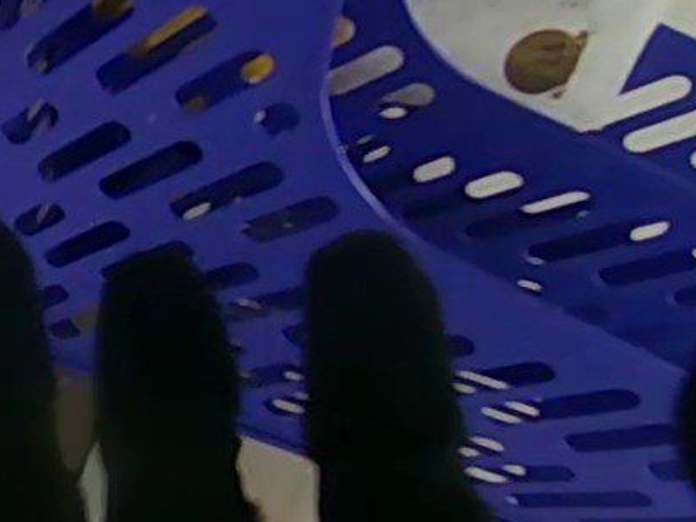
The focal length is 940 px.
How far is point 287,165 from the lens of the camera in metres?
0.280

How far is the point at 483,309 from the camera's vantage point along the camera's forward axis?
11.54 inches

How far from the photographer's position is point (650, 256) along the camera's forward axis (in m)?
0.358

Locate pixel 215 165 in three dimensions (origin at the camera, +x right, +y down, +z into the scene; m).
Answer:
(-0.040, -0.029, 0.287)

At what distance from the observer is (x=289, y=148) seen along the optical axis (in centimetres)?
27.6

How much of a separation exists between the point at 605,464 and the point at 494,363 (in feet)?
0.167

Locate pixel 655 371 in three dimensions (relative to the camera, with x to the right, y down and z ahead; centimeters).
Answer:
(8.1, 3.2, 29.2)

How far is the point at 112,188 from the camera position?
12.13 inches

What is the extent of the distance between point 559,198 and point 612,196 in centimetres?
1.6

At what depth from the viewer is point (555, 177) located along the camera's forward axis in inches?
13.96

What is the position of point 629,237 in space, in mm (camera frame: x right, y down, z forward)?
(89, -6, 358)

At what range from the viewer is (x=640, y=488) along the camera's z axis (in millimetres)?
324

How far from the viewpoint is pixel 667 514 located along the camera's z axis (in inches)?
13.01

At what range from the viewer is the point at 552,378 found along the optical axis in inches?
11.96
